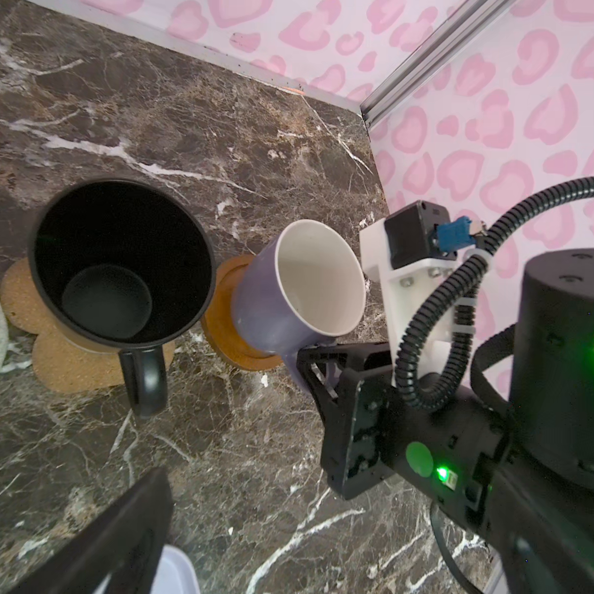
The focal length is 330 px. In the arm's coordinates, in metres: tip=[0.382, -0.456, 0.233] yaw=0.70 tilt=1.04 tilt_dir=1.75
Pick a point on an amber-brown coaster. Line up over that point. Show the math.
Amber-brown coaster: at (70, 368)
Where the gripper would land: (134, 459)
Offset right in the picture ≈ -0.052 m
Offset up in the picture ≈ 0.056 m
Picture right, in the arm's axes = (cos(yaw), sin(yaw)) = (cos(0.70), sin(0.70)) = (0.765, 0.644)
Picture up, in the arm's axes = (-sin(yaw), cos(yaw)) = (-0.644, 0.765)
Move = offset right × picture right + offset up × picture up = -0.052 × (0.765, 0.644) + 0.056 × (-0.644, 0.765) = (-0.076, 0.009) m
New position = tip + move = (0.382, -0.456) + (-0.076, 0.009) = (0.306, -0.447) m
Length of the move = √((-0.076)² + 0.009²) = 0.077 m
Lined up already (within 0.02 m)? 0.077 ≥ 0.02, so no
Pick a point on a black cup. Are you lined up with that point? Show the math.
Black cup: at (120, 248)
Where the gripper would land: (134, 459)
Offset right in the picture ≈ -0.044 m
Offset up in the picture ≈ 0.132 m
Picture right, in the arm's axes = (cos(yaw), sin(yaw)) = (cos(0.70), sin(0.70)) = (0.765, 0.644)
Picture up, in the arm's axes = (-sin(yaw), cos(yaw)) = (-0.644, 0.765)
Move = offset right × picture right + offset up × picture up = -0.044 × (0.765, 0.644) + 0.132 × (-0.644, 0.765) = (-0.119, 0.073) m
New position = tip + move = (0.382, -0.456) + (-0.119, 0.073) = (0.263, -0.383) m
Length of the move = √((-0.119)² + 0.073²) = 0.140 m
Lined up (within 0.02 m)? 0.140 ≥ 0.02, so no
